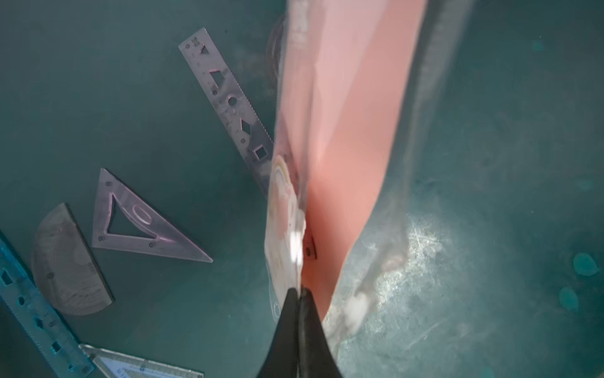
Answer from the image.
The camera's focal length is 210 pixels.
the surface at (162, 270) to the surface at (357, 352) dist ... 18 centimeters
the surface at (185, 172) depth (from camera) ... 19 centimeters
the surface at (75, 216) distance from lens ... 19 centimeters
